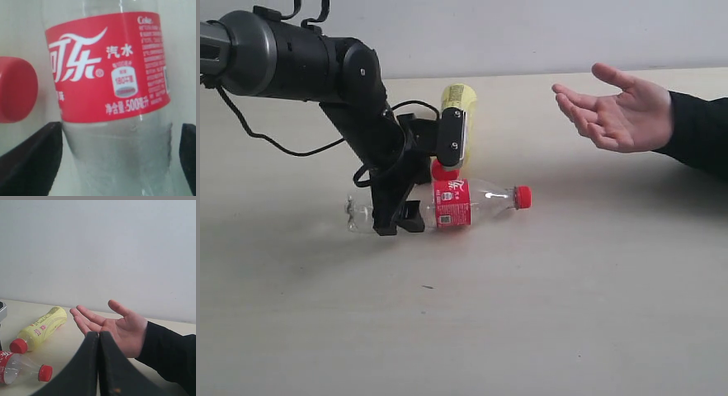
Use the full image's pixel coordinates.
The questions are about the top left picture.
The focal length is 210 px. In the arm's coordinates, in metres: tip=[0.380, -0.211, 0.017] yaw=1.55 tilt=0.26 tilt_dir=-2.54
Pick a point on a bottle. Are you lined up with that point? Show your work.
Bottle: pixel (109, 69)
Where the gripper would land: (124, 138)
Offset right in the picture ≈ -0.002 m
Offset up in the picture ≈ 0.041 m
Picture right, in the arm's axes = (cos(yaw), sin(yaw)) = (cos(1.55), sin(1.55)) = (0.021, 1.000)
Picture up, in the arm's axes = (-sin(yaw), cos(yaw)) = (-1.000, 0.021)
Move = offset right · picture right + offset up · picture up = -0.002 · (0.021, 1.000) + 0.041 · (-1.000, 0.021) = (-0.041, -0.001) m
Target = tip + move = (0.380, -0.211) + (-0.041, -0.001) = (0.339, -0.212) m
Distance to move = √((-0.041)² + (-0.001)²) = 0.041 m
Lined up (within 0.02 m)? 0.041 ≥ 0.02, so no
